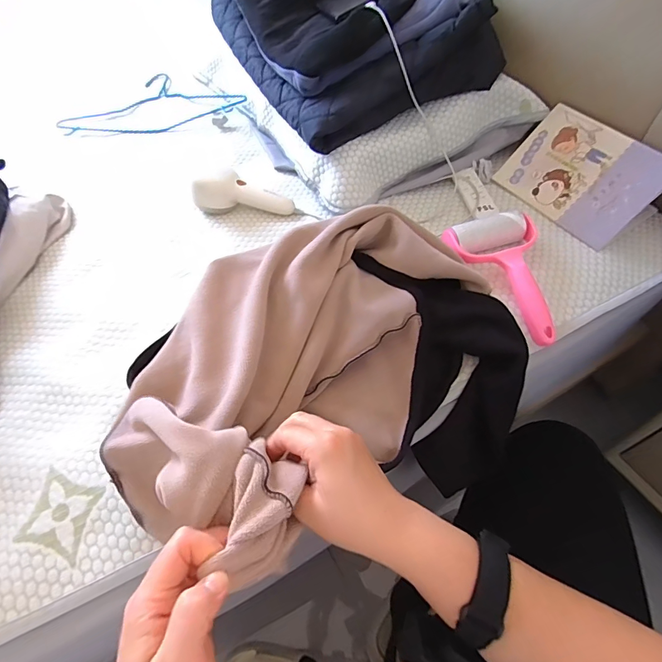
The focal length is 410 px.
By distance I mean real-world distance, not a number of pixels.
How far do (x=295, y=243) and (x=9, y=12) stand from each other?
139.3cm

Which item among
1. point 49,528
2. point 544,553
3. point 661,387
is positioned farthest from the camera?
point 661,387

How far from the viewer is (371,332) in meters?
0.45

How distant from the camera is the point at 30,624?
35.5 centimetres

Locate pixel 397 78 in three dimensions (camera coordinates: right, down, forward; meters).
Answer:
(0.092, -0.352, 0.575)

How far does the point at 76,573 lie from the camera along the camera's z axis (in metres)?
0.38

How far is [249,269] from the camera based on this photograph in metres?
0.48

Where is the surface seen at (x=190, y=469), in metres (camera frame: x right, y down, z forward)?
(-0.096, 0.095, 0.283)

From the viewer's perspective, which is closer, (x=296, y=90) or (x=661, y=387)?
(x=296, y=90)

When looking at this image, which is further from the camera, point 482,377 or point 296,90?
point 296,90

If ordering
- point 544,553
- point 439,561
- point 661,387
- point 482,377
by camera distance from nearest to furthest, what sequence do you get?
point 439,561 → point 482,377 → point 544,553 → point 661,387

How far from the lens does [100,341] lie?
0.53 meters

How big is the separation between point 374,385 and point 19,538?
37.6cm

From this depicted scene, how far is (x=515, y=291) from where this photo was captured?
0.52 m

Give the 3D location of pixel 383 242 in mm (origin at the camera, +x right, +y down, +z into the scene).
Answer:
(64, -109, 509)

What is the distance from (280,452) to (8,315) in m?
0.48

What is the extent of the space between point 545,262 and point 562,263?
0.02 metres

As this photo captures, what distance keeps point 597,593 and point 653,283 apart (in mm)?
400

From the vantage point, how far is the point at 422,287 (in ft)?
1.60

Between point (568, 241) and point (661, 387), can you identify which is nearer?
point (568, 241)

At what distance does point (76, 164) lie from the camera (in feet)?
2.47

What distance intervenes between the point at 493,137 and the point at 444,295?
0.36 metres

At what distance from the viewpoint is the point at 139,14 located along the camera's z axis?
3.752 feet
